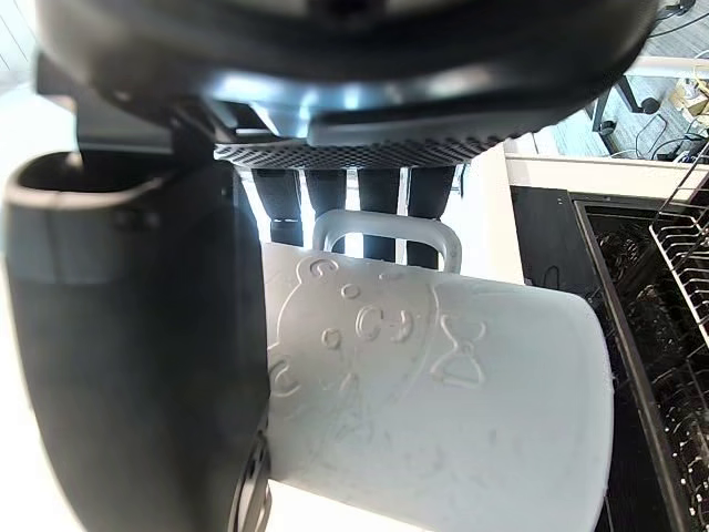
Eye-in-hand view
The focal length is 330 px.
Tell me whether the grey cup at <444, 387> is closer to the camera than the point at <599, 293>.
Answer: Yes
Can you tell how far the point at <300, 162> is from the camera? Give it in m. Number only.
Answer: 0.082
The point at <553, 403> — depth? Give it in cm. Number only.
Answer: 6.7
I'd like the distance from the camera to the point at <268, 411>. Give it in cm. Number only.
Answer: 6.9
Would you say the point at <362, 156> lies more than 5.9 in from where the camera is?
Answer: No
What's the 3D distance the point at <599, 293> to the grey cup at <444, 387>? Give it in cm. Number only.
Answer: 45.9
